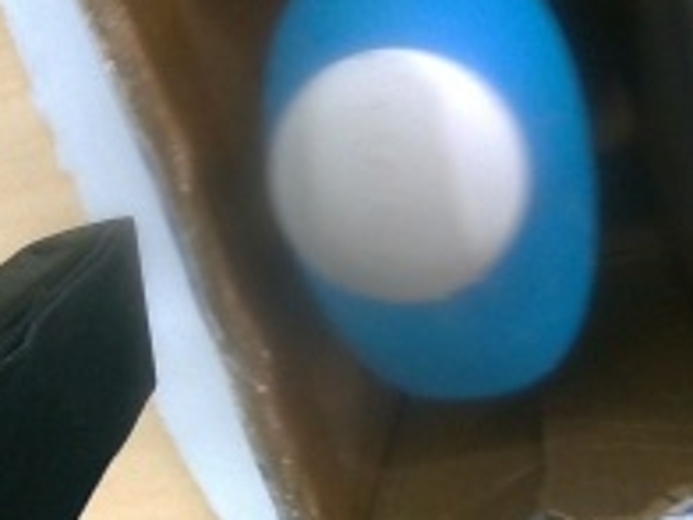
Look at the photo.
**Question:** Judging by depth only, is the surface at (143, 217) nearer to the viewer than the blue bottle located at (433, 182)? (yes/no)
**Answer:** no

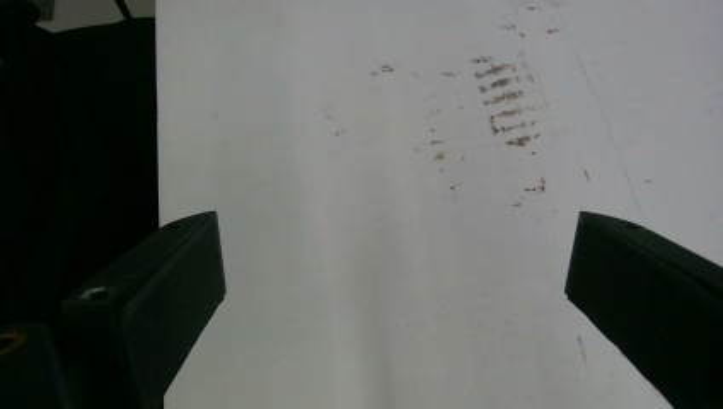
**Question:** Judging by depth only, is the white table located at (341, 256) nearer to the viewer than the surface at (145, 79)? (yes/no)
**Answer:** yes

